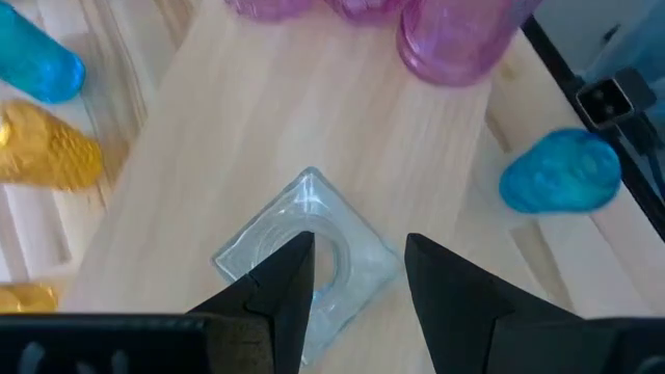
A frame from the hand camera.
- If a finger tracing straight across the picture must touch the pink vase at [455, 32] before the yellow vase at [49, 155], does it start from the left or right?
= right
- If this photo were flipped top to bottom, which half would the pink vase at [455, 32] appear in, left or right?
= right
- When handing tools across in bottom-to-top image order, which of the pink vase at [455, 32] or the yellow vase at [49, 155] passes over first?
= the yellow vase
- If a hook dragged the yellow vase at [49, 155] horizontally until it reached the nearer side edge of the picture, would it move left or right?
= left
